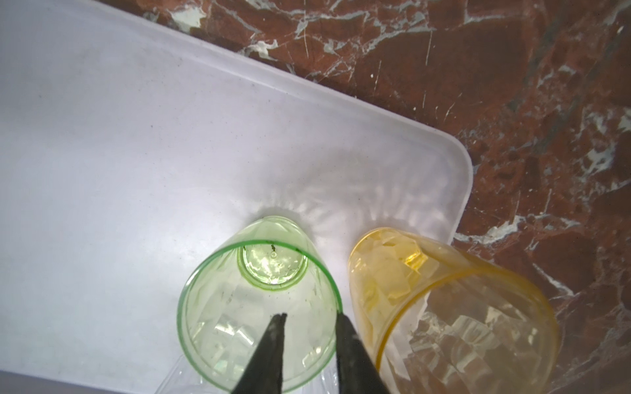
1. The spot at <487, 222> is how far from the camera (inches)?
7.5 in
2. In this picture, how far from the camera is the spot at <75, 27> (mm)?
142 mm
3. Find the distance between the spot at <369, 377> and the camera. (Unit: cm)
6.3 cm
